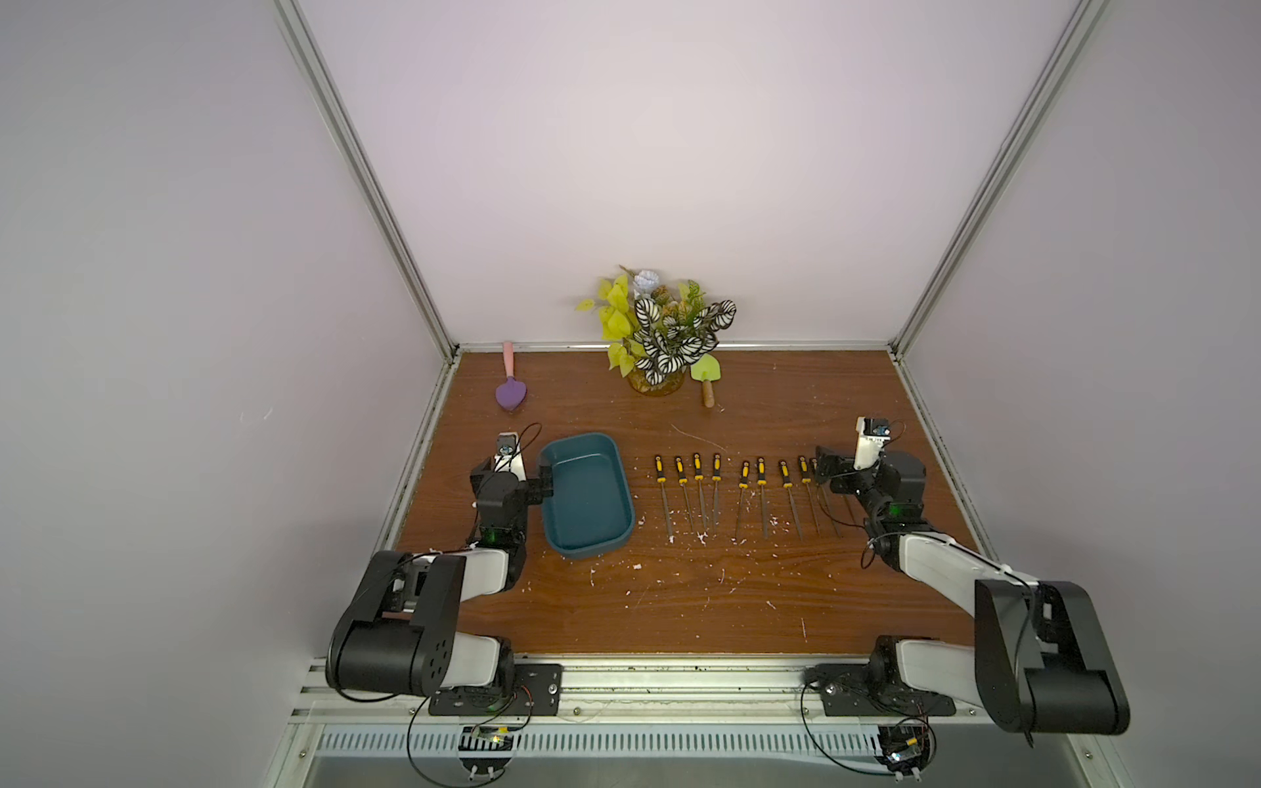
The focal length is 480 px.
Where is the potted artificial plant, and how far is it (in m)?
(653, 332), 0.901 m
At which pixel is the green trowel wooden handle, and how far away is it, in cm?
(708, 370), 119.3 cm
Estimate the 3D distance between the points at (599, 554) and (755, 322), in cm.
67.9
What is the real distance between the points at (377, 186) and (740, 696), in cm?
112.4
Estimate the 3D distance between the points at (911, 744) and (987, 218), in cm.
95.0
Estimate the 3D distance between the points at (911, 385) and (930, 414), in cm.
9.3
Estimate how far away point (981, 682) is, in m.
0.461
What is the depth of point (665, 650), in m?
0.789
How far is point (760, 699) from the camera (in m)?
0.747
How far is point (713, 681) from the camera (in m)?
0.769
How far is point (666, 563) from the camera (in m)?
0.885
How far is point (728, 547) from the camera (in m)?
0.900
